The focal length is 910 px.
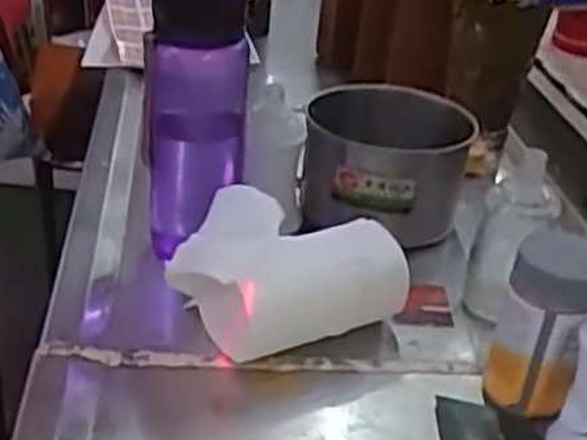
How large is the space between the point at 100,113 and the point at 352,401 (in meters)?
0.785

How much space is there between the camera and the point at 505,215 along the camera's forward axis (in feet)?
2.108

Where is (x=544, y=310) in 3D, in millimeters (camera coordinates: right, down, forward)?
(144, 52, 533)

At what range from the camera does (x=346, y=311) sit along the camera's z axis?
24.78 inches

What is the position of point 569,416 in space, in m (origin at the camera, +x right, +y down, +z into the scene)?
(0.156, 0.112, 0.526)

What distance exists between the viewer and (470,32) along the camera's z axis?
87.8 centimetres

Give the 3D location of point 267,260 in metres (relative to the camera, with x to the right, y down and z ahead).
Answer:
(-0.018, 0.027, 0.613)

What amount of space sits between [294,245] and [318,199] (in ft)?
0.533

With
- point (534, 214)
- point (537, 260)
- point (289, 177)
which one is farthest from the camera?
point (289, 177)

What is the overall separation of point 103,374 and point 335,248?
6.98 inches

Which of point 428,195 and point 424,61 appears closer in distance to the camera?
point 428,195

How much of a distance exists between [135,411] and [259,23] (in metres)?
0.789

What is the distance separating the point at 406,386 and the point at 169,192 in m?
0.246

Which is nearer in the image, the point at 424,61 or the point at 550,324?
the point at 550,324

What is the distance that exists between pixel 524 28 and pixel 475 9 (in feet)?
0.184

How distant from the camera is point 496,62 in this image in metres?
0.896

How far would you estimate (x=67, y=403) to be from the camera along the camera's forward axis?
1.810ft

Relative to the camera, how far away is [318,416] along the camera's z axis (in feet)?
1.811

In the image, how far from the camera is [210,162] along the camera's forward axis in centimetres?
67.4

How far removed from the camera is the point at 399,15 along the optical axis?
102.8 cm

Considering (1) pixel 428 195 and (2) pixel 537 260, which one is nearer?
(2) pixel 537 260

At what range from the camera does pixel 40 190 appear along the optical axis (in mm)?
2112

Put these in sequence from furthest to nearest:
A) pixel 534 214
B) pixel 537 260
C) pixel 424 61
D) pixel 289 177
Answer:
pixel 424 61 > pixel 289 177 > pixel 534 214 > pixel 537 260
